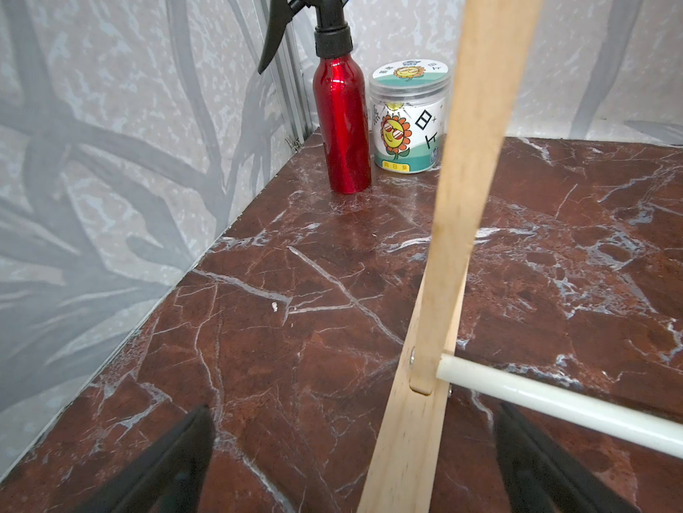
gripper lateral delta to the sunflower-label jar @ (410, 120) = Right 58 millimetres.
the red spray bottle @ (344, 129) side-to-side offset from the fingertips = Left 7 millimetres.
TCP approach distance the red spray bottle @ (344, 129) = 227 millimetres.
remaining end effector advance to the sunflower-label jar @ (410, 120) = 250 millimetres.
Image-frame vertical shift to point the gripper at the red spray bottle @ (344, 129) = Up.
